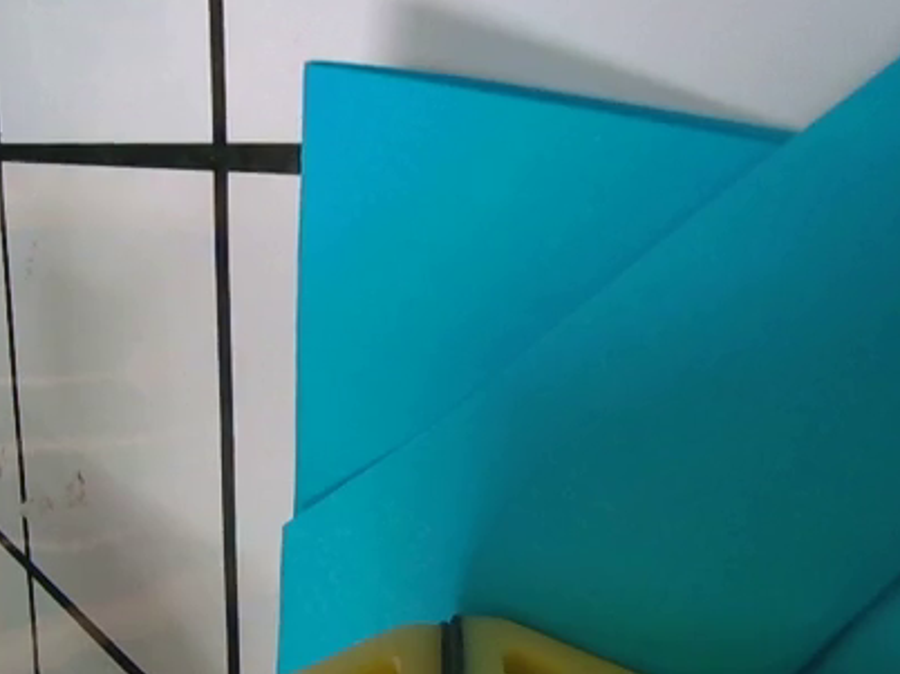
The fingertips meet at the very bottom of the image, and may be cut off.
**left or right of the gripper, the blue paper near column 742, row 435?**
right

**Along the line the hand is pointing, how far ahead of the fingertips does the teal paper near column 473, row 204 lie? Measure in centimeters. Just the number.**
1.1

